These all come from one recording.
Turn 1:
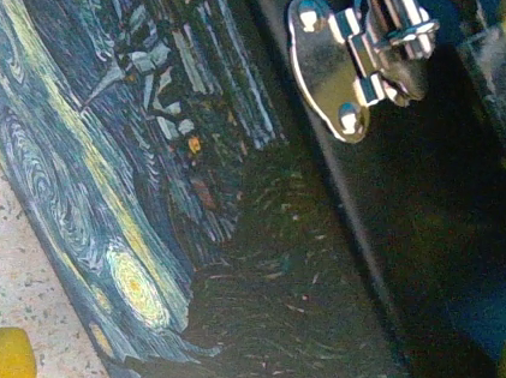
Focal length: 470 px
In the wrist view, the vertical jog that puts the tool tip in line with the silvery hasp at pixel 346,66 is 0.056m up.
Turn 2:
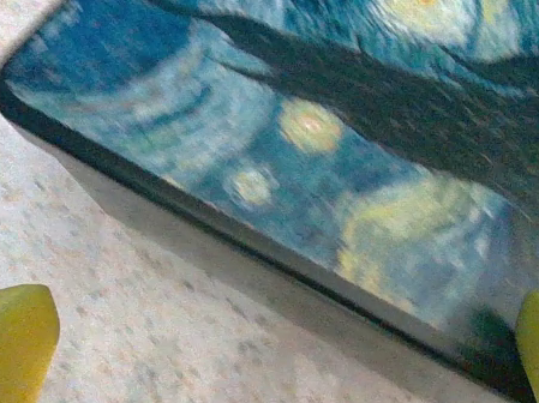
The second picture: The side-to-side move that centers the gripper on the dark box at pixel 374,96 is 0.023m to the right.
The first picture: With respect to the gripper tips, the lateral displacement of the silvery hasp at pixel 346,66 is 0.013m to the right.
